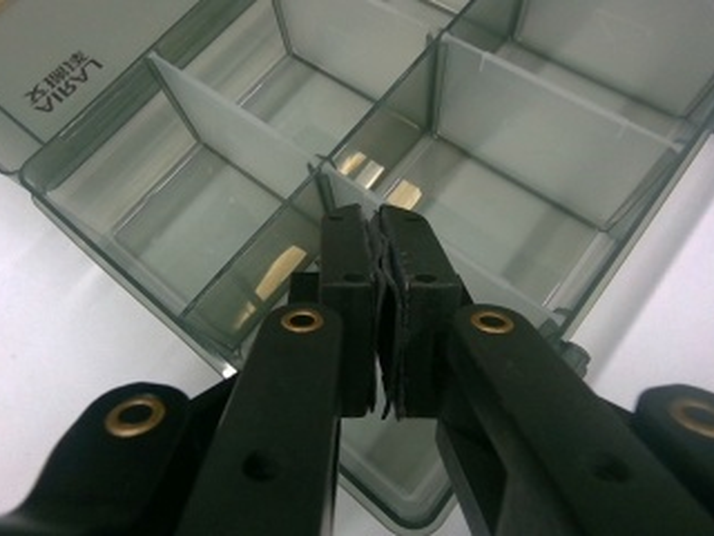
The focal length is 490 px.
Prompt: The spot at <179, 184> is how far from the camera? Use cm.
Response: 16.5 cm.

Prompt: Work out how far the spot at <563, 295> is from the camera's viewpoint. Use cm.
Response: 14.1 cm.

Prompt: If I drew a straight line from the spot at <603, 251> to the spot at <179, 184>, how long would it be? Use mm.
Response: 137 mm.

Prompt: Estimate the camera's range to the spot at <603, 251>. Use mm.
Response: 145 mm.

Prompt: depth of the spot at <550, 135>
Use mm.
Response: 128 mm.

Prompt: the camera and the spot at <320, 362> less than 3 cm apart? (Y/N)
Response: N.

